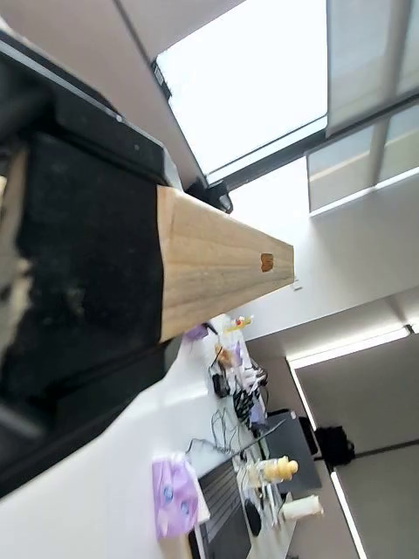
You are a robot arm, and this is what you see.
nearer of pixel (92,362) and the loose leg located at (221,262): Pixel (92,362)
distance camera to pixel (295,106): 1759 millimeters
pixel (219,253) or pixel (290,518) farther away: Pixel (290,518)
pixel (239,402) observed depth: 1175 millimeters
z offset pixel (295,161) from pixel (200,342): 939 millimeters
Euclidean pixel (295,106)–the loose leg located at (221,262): 2080 millimeters
